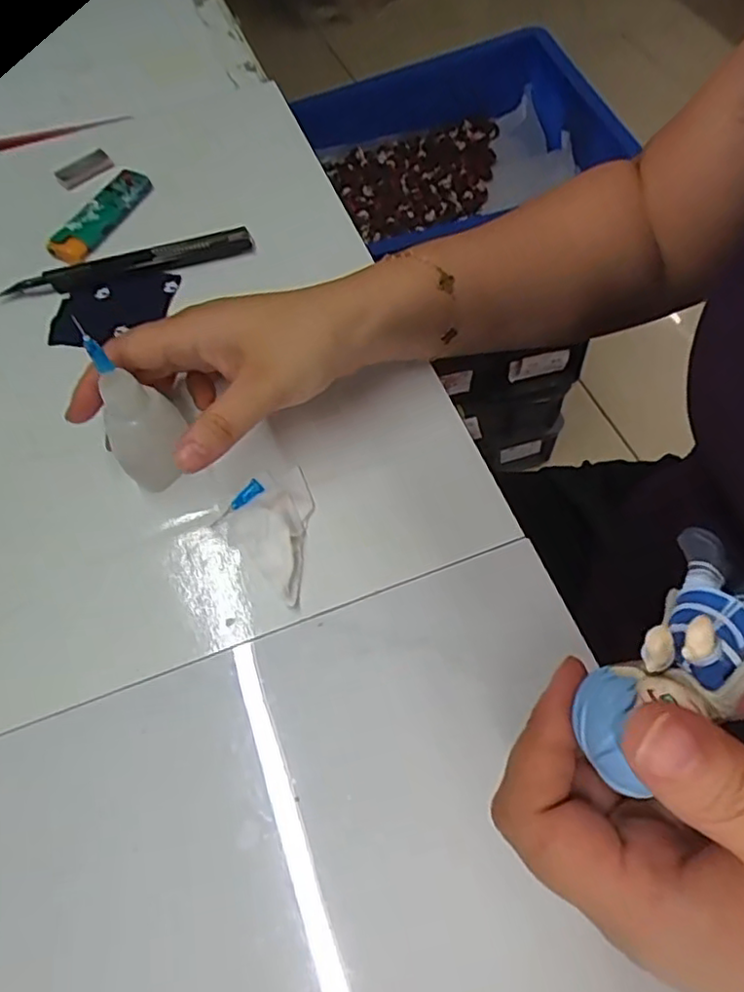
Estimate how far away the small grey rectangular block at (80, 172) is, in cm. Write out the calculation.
Edge pixels: (59, 183), (109, 156)
True size ≈ 3.8 cm
Size in the image = √((109 − 59)² + (183 − 156)²) = 57 px
Focal length ≈ 640 px
Distance from the camera = focal length × true size ÷ size in the image = 640 × 3.8 ÷ 57 = 42.7 cm
